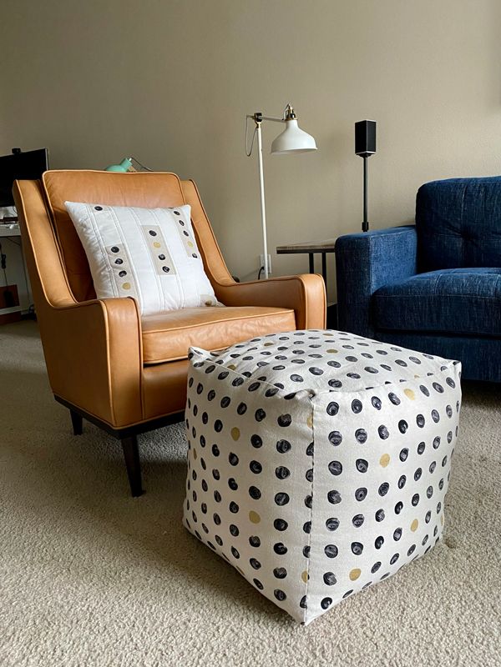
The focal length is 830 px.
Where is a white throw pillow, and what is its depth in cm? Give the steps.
Location: (143, 255)
Edges: (64, 203), (216, 302)
Size in pixels = √((216 − 64)² + (302 − 203)²) = 181 px
Real size ≈ 59.6 cm
Depth = focal length × real size / size in pixels = 830 × 59.6 / 181 = 273.3 cm
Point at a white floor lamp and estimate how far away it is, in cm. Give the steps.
Location: (277, 147)
Edges: (265, 278), (287, 104)
Size in pixels = √((287 − 265)² + (278 − 104)²) = 175 px
Real size ≈ 75.2 cm
Depth = focal length × real size / size in pixels = 830 × 75.2 / 175 = 356.7 cm
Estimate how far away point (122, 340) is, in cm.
224.0
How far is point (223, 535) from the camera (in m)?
1.95
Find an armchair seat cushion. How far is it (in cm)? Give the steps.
Location: (208, 329)
Edges: (143, 339), (293, 314)
Size in pixels = √((293 − 143)² + (339 − 314)²) = 152 px
Real size ≈ 45.5 cm
Depth = focal length × real size / size in pixels = 830 × 45.5 / 152 = 248.5 cm
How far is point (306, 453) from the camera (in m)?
1.78
